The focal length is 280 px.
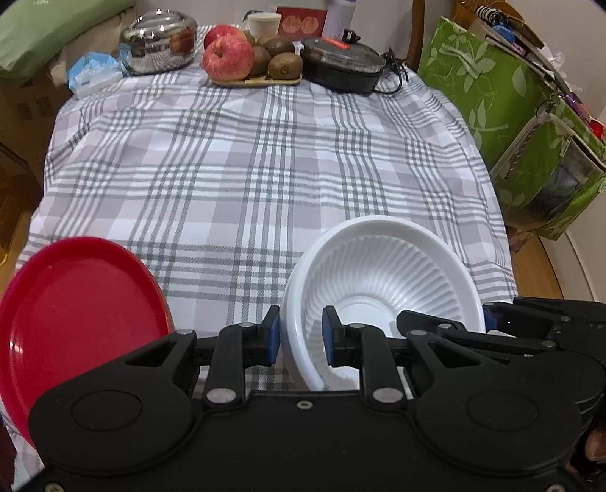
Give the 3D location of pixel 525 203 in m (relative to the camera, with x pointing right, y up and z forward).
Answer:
(0.481, 0.095, 0.476)

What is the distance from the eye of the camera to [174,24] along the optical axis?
34.8 cm

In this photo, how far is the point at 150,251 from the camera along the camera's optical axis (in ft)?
0.743

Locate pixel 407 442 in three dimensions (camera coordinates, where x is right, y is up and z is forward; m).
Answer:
(0.020, -0.040, 0.044)

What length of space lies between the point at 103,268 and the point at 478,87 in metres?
0.630

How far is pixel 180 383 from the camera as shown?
0.226 feet

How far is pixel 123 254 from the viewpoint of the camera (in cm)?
19.7

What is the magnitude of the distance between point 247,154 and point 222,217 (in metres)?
0.095

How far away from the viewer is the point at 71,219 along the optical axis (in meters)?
0.223

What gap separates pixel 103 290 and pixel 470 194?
44.1 centimetres

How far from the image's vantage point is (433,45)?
54.6 cm

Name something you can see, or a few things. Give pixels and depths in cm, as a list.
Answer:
- checked tablecloth [265,170]: 29.7 cm
- steel pot [159,42]: 34.9 cm
- white ribbed bowl [379,273]: 20.2 cm
- red plate [76,314]: 17.4 cm
- tissue pack [93,74]: 31.5 cm
- black lidded pan [341,64]: 39.7 cm

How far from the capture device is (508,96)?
0.336 metres

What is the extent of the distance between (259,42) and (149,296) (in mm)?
521

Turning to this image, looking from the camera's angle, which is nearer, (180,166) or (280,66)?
(180,166)

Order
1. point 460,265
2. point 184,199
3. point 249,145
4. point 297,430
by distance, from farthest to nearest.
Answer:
1. point 249,145
2. point 184,199
3. point 460,265
4. point 297,430

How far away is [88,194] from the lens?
0.242 m
